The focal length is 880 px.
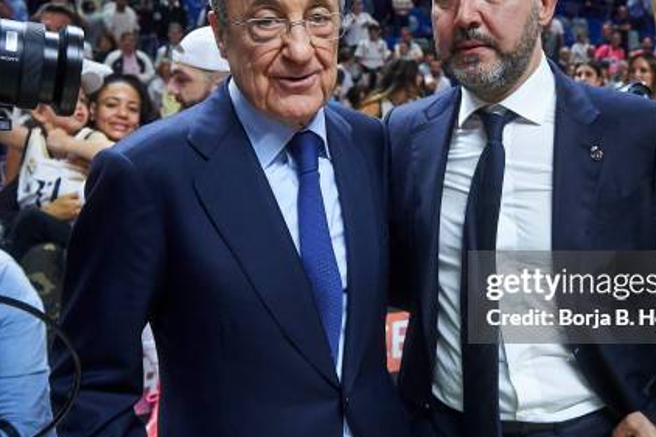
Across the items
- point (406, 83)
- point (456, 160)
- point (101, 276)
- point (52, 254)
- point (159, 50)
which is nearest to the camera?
point (101, 276)

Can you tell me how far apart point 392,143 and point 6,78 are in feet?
2.49

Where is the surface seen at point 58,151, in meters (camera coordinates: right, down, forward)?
(-0.95, -0.24, 3.15)

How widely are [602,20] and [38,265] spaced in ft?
53.6

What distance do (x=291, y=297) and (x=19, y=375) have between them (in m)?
0.87

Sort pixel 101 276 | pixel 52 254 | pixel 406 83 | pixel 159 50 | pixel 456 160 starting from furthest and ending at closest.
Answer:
pixel 159 50, pixel 406 83, pixel 52 254, pixel 456 160, pixel 101 276

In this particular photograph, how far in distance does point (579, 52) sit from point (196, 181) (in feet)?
41.3

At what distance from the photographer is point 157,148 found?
1334 millimetres

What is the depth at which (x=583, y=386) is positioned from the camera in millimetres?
1499

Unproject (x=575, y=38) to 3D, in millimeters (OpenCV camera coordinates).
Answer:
(4427, -3221, 15392)

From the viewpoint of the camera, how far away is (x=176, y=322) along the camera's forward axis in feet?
4.43

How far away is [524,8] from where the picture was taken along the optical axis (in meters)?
1.58

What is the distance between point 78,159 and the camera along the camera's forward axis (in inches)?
124

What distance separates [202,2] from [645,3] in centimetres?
957

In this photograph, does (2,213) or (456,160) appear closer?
(456,160)

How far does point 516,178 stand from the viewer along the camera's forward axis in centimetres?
154

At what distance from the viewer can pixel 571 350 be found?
1.50m

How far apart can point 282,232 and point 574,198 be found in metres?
0.52

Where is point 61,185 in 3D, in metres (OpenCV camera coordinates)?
(-0.90, -0.11, 3.04)

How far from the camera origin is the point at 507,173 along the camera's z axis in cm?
155

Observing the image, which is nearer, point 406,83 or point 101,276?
point 101,276

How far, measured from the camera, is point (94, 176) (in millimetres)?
1324

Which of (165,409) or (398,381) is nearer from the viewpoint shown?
(165,409)
